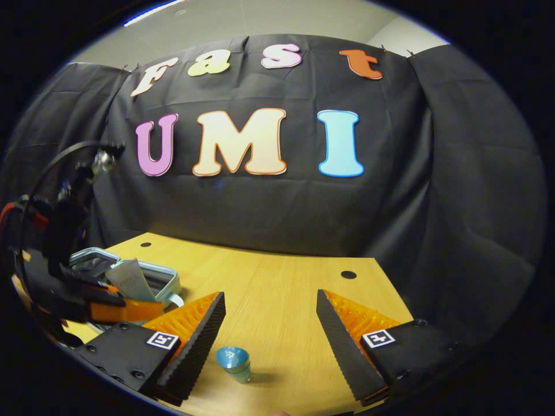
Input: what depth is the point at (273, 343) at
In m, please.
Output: ~0.298 m
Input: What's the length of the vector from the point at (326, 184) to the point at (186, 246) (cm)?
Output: ~66.0 cm
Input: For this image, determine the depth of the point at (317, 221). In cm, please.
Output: ~71.9 cm
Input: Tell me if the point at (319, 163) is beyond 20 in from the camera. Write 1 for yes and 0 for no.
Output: 1
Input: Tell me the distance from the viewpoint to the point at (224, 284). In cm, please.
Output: ~50.6 cm
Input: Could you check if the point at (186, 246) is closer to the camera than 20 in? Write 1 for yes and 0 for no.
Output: 0
